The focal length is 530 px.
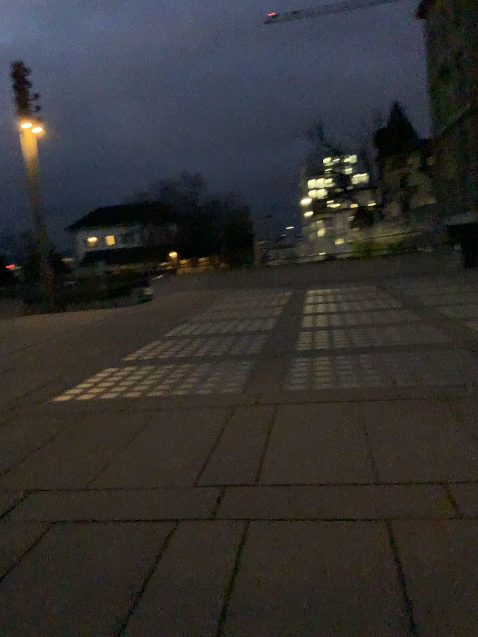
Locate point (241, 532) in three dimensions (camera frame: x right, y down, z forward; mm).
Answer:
(19, 1147, 2756)

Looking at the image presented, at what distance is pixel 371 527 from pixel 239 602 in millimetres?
835

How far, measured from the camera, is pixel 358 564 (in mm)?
2410

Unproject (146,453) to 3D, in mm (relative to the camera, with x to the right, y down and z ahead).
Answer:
(-683, 1061, 3986)

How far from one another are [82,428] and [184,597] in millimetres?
2681

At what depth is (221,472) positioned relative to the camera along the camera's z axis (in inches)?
138

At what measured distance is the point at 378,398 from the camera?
4.82 m

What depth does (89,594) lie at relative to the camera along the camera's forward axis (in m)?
2.35

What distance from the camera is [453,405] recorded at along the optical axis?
4434 millimetres

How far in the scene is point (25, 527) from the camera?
3.00 m

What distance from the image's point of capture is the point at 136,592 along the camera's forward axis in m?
2.34

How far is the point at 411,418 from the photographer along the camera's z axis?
4.22 metres

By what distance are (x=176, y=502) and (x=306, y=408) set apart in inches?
73.5

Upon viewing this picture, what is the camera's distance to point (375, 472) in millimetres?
3316

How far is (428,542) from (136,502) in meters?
1.65

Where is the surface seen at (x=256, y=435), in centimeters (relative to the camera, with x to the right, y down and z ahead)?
(14, 97, 415)
